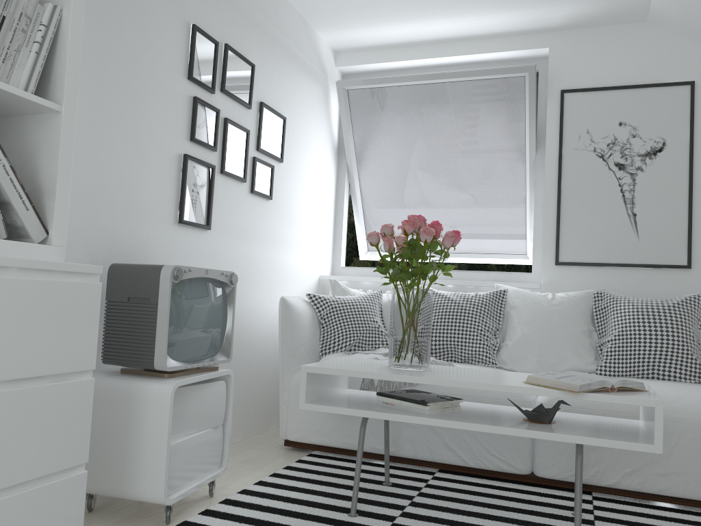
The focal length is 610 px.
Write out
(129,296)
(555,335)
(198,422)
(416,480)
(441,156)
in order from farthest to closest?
(441,156), (555,335), (416,480), (198,422), (129,296)

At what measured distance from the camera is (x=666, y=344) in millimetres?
2872

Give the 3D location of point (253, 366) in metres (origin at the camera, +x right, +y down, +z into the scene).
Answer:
(-0.53, 0.56, 3.29)

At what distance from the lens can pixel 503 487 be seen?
2589 mm

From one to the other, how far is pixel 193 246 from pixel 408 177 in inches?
76.9

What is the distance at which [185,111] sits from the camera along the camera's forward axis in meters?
2.67

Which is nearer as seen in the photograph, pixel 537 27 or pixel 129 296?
pixel 129 296

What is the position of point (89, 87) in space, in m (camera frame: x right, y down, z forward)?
(-0.92, -0.62, 2.14)

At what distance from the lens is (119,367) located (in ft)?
7.24

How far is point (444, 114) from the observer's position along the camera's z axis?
13.1 ft

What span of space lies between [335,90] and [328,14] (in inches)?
25.2

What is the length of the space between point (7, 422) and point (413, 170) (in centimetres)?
327

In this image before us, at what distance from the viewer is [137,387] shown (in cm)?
196

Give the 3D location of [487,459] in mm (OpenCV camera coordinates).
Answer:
(602, 864, 2664)

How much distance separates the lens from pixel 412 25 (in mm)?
3781

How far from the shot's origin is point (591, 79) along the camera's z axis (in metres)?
3.66

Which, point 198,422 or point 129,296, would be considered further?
point 198,422

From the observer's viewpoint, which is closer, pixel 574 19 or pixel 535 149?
pixel 574 19

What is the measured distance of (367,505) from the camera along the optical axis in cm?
227

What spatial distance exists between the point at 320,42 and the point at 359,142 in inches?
28.0

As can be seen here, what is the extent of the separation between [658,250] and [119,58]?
296 cm

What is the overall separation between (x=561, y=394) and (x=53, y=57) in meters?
1.81

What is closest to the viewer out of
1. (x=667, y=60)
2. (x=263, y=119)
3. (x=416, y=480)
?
(x=416, y=480)
